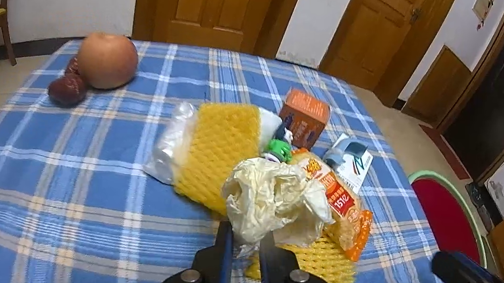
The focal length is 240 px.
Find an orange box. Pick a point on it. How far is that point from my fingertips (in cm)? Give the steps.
Where the fingertips would meet: at (248, 230), depth ≈ 13.1 cm
Orange box: at (305, 114), depth ≈ 23.8 cm
Ahead = object depth − fingertip depth = 23.8 − 13.1 = 10.7 cm
Right of the fingertips ≈ 5.8 cm
Down from the fingertips ≈ -8.7 cm
Straight-line distance = √(ahead² + right² + down²) = √(10.7² + 5.8² + (-8.7)²) = 15.0 cm
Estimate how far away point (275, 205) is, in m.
0.108
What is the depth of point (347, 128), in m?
0.329
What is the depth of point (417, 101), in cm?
205.7
